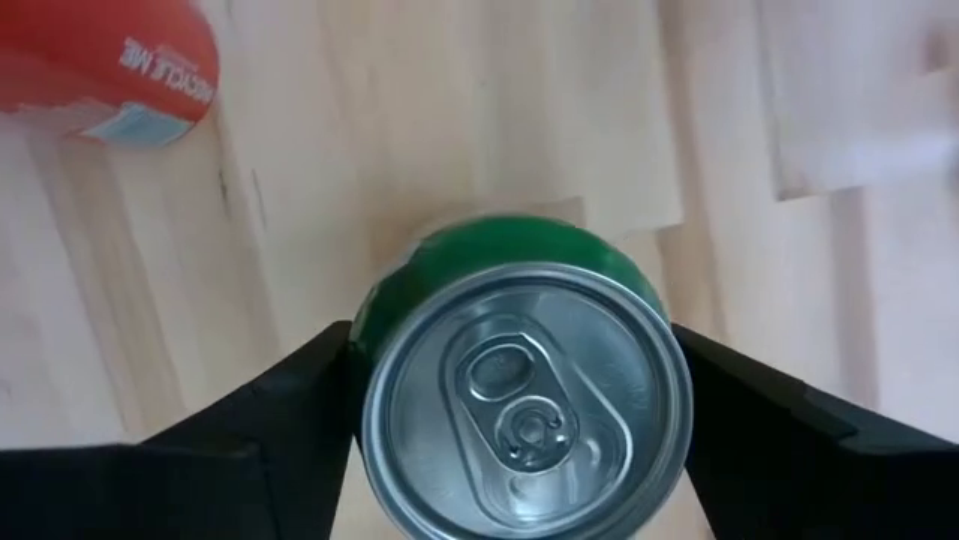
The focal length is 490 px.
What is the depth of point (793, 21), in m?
0.206
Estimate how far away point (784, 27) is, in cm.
20.6
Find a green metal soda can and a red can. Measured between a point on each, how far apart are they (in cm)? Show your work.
Green metal soda can: at (528, 407), depth ≈ 8.1 cm
Red can: at (108, 60), depth ≈ 12.1 cm
Difference across the image ≈ 12.7 cm
Depth difference = 12.1 - 8.1 = 4.0 cm
Straight-line distance = sqrt(difference across the image^2 + depth difference^2) = sqrt(12.7^2 + 4.0^2) = 13.3 cm
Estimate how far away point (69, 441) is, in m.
0.196
